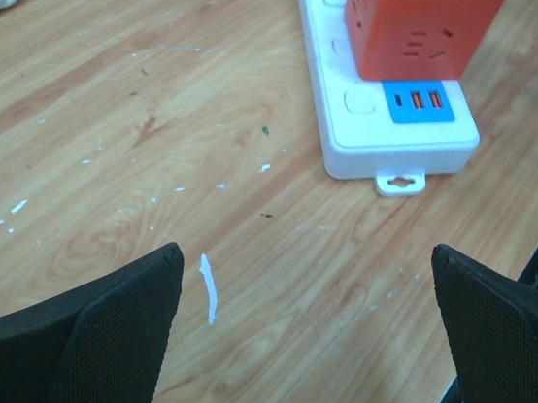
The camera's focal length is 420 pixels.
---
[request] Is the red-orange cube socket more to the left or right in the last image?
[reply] right
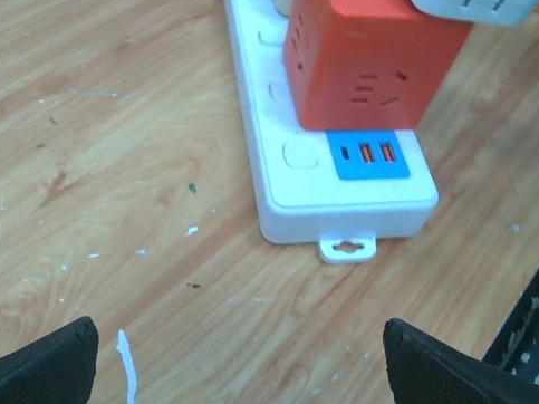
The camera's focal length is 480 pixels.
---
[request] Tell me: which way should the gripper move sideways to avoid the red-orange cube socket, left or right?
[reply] left
